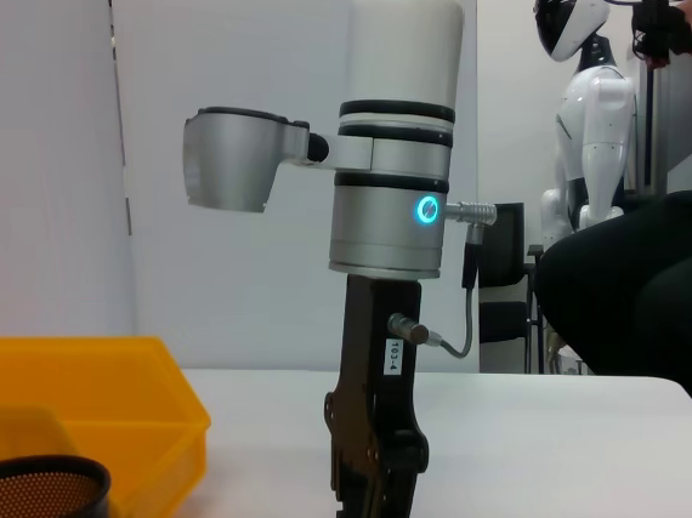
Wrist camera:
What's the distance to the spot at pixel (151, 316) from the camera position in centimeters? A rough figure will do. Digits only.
88
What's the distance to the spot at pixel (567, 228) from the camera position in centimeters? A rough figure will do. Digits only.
228
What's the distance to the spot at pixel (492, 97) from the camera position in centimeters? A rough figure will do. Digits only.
280
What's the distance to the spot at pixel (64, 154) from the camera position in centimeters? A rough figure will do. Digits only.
74
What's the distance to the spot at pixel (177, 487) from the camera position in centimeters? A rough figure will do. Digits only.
47
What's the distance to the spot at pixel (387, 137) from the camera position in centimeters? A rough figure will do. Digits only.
35
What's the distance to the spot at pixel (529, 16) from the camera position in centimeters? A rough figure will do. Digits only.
274
